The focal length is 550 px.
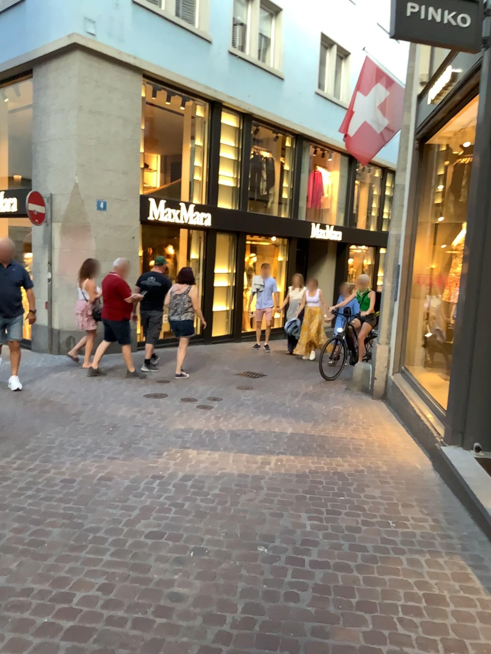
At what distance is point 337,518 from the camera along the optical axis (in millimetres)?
3166

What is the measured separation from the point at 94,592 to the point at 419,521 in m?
1.86

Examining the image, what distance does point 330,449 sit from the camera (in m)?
4.53

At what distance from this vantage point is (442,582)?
251 centimetres

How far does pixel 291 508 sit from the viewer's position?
3293 mm

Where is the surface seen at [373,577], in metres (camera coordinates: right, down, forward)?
(0.59, 1.19, 2.52)

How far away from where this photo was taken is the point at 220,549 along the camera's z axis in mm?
2732

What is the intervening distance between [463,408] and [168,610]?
106 inches

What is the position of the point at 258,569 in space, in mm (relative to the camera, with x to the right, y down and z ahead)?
(64, 1165, 2551)

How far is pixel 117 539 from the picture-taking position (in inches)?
110

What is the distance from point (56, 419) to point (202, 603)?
3101 mm

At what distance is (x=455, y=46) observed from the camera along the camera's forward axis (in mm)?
3773

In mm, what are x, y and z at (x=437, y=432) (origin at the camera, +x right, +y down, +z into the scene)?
(1602, 931, 4551)

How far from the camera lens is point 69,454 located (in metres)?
4.06

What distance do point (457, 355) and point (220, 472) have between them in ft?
6.45

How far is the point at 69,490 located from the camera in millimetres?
3398
